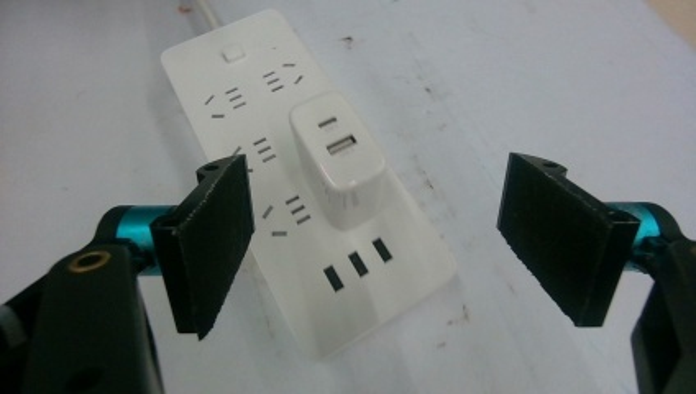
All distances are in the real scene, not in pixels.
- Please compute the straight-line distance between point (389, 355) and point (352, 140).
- approximately 0.115 m
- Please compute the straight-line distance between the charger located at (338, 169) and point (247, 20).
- approximately 0.162 m
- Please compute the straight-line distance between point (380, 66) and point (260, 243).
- approximately 0.163 m
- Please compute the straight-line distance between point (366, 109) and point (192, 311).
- approximately 0.199 m
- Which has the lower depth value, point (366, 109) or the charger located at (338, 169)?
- the charger located at (338, 169)
